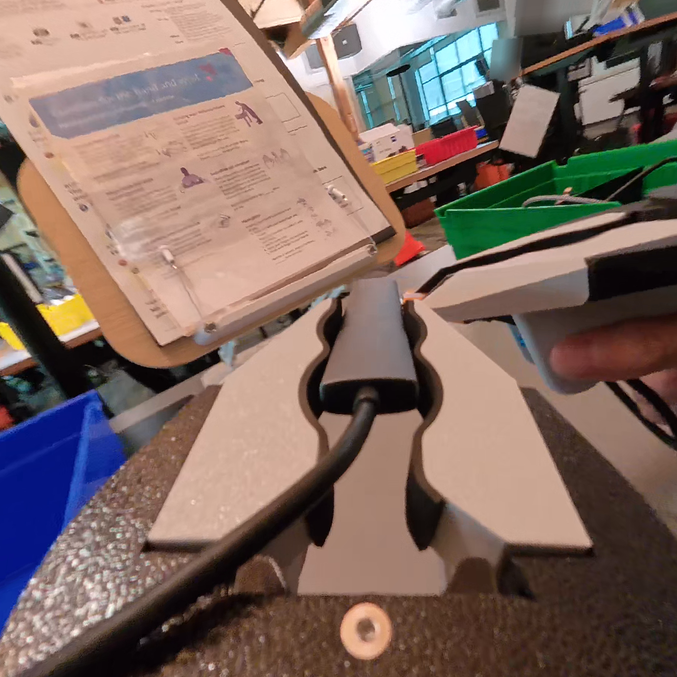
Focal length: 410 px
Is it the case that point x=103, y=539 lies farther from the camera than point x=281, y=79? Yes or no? No
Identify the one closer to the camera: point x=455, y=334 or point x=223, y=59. Point x=455, y=334
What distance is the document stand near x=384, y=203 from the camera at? 49.8 cm
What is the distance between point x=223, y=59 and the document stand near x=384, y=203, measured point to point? 24.1 cm
